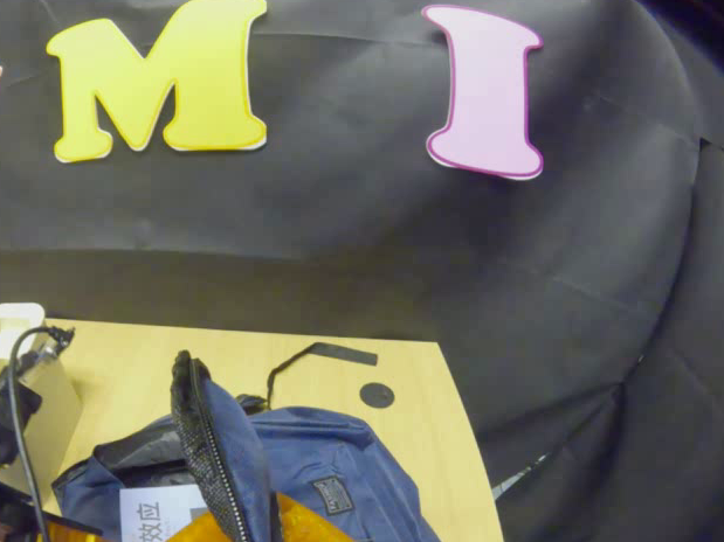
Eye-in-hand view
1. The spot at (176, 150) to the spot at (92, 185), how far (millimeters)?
about 163 mm
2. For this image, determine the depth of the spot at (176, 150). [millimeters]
about 510 mm
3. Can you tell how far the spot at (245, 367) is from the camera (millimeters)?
about 592 mm
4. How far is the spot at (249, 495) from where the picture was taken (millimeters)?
about 97 mm
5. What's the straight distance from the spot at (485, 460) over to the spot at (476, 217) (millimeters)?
about 695 mm
